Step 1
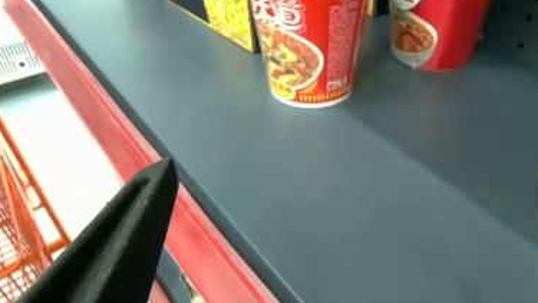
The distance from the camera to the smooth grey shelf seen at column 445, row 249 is 266 mm.
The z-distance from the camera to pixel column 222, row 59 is 451 mm.
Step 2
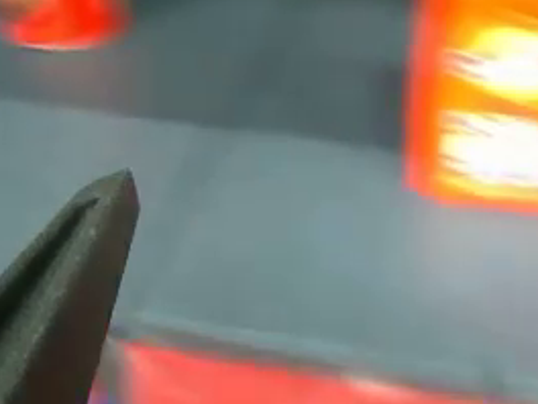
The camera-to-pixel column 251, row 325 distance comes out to 262 mm.
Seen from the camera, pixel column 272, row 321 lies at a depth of 263 mm.
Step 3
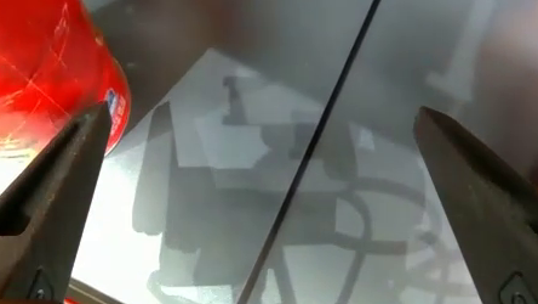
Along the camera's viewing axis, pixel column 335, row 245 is 205 mm out.
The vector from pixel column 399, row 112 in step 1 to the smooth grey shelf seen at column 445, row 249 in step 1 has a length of 138 mm.
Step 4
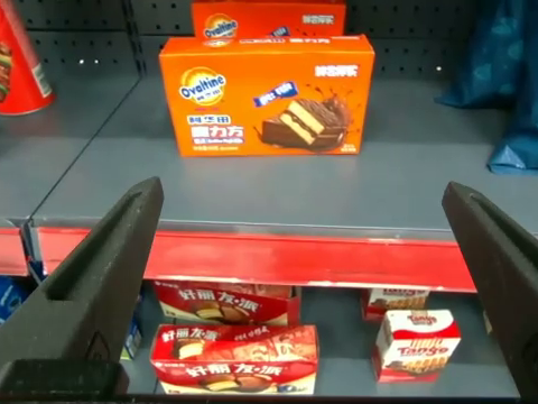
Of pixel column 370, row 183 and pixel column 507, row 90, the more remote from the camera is pixel column 507, row 90.
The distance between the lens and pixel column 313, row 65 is 323 mm.
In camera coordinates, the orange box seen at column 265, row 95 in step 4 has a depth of 336 mm.
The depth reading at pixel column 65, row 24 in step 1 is 524 mm.
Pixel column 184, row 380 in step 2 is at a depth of 276 mm.
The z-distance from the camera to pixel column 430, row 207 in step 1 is 291 mm.
